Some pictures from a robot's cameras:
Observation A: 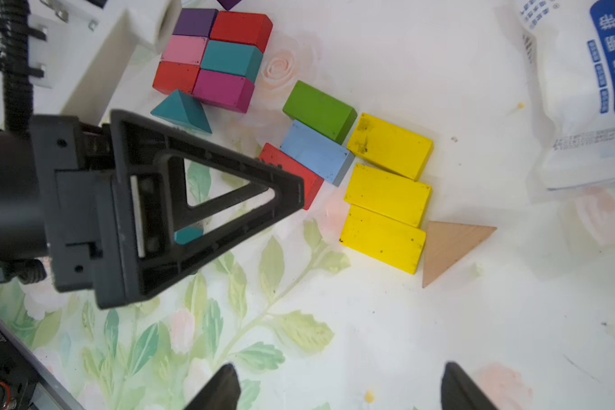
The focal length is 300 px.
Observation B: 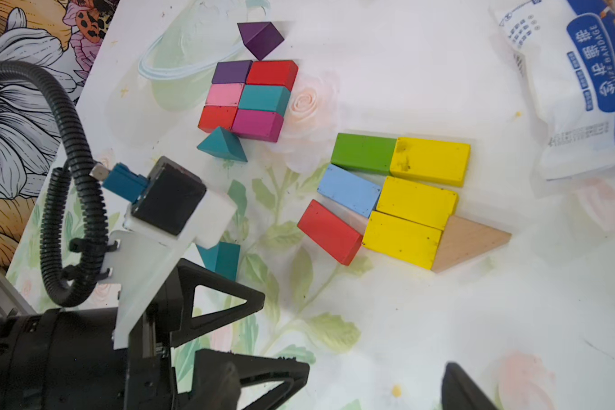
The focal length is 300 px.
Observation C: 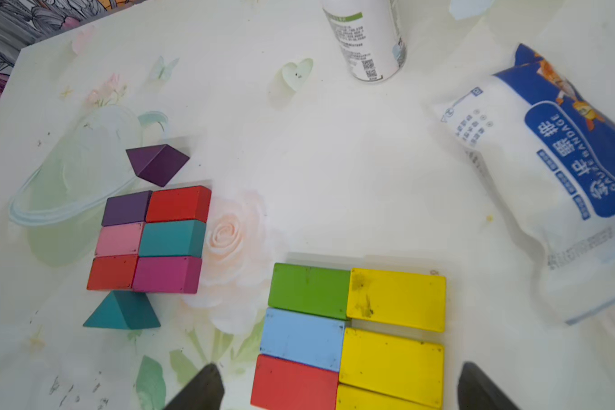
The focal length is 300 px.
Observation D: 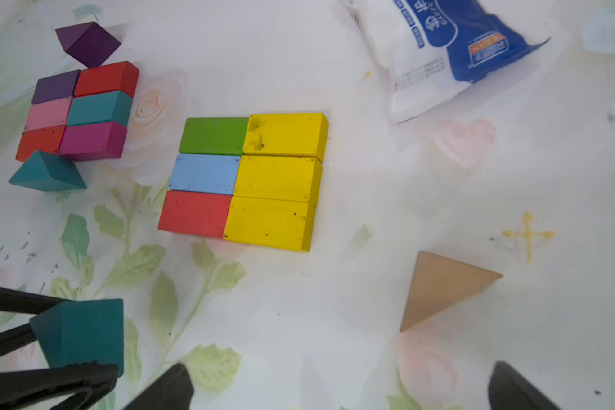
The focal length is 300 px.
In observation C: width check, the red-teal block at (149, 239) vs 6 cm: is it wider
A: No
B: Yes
A: No
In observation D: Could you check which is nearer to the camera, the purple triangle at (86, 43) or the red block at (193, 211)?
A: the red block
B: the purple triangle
A: the red block
